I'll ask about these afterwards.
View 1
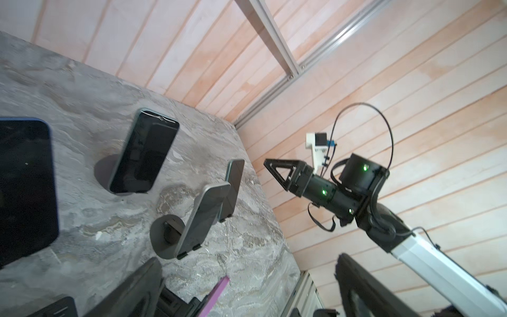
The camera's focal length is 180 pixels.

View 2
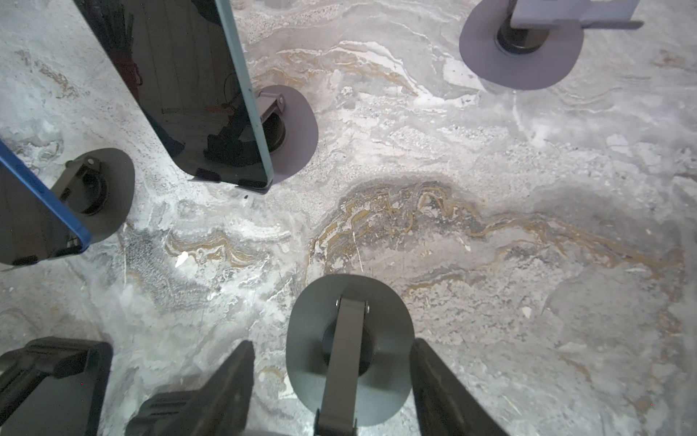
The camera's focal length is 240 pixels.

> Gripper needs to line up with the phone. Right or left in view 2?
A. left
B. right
A
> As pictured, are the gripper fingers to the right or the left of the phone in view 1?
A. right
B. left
A
